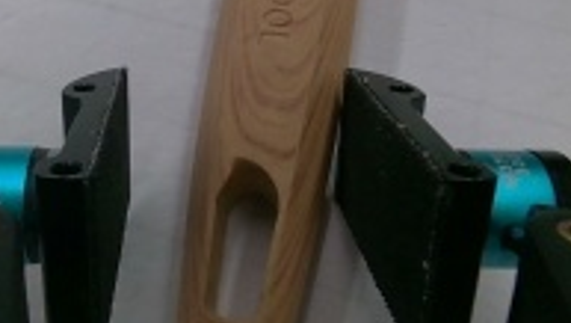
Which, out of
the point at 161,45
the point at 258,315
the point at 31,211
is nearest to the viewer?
the point at 31,211

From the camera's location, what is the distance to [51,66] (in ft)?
0.376

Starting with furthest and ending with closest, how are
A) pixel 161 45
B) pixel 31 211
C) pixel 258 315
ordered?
pixel 161 45 > pixel 258 315 > pixel 31 211

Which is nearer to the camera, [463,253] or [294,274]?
[463,253]

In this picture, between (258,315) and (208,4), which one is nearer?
(258,315)

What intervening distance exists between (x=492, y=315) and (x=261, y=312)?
1.25 inches

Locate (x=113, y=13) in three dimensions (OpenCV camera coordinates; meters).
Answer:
(-0.033, -0.029, 0.119)

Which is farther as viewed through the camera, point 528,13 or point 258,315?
point 528,13

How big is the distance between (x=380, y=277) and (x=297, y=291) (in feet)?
0.058

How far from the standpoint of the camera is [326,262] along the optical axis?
0.110 metres

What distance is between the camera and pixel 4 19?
117 mm

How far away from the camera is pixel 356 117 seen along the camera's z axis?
9.1cm

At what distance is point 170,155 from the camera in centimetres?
11.2

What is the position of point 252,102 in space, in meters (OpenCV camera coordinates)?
(-0.005, -0.010, 0.104)

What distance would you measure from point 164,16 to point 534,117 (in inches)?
2.73

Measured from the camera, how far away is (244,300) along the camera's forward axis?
4.15 inches

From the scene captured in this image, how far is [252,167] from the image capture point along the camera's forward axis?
102 millimetres

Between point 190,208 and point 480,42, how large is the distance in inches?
2.48

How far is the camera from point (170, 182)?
0.111m

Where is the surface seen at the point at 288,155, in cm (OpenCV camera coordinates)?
(0.0, -0.1, 9.3)

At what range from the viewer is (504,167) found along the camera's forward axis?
83 millimetres

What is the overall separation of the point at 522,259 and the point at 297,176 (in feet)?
0.099

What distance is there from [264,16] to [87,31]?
36mm
